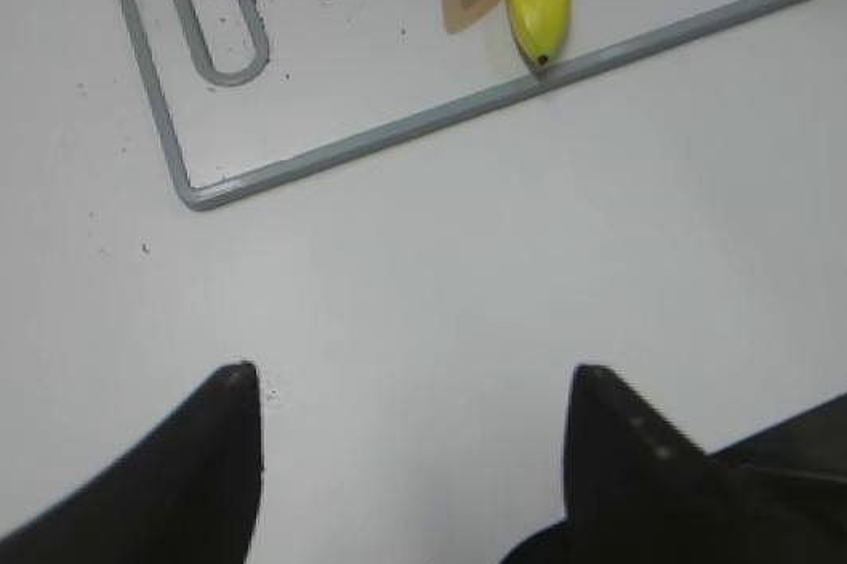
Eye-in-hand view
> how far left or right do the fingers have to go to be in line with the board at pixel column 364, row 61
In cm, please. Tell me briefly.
Estimate: 2.3 cm left.
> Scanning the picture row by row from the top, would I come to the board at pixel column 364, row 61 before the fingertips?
Yes.
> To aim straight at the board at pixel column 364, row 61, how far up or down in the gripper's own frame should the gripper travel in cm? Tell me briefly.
Nudge it 0.3 cm up.
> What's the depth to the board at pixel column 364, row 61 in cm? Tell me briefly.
Approximately 41.3 cm.
